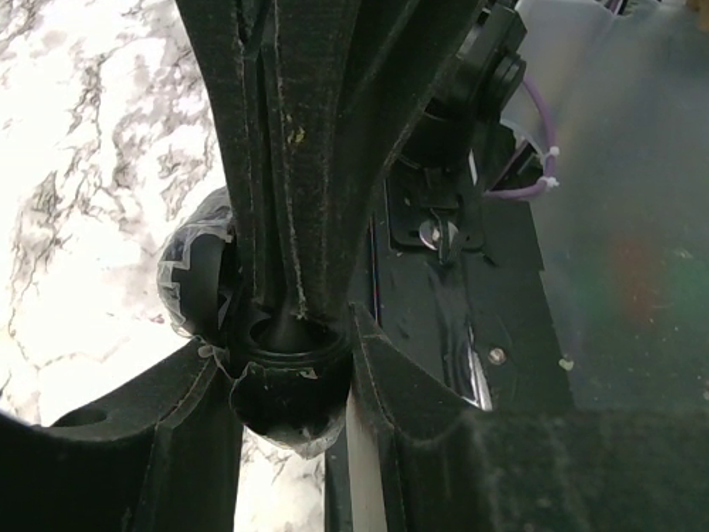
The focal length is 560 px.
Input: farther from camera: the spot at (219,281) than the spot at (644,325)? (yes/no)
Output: no
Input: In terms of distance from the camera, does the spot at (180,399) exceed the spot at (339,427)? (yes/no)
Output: no
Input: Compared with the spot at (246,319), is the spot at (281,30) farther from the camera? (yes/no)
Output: no
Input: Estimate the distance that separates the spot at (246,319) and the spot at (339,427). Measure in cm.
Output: 2.8 cm
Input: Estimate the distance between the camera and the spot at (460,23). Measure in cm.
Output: 10.8 cm
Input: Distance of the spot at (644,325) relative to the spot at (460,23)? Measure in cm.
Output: 36.1 cm
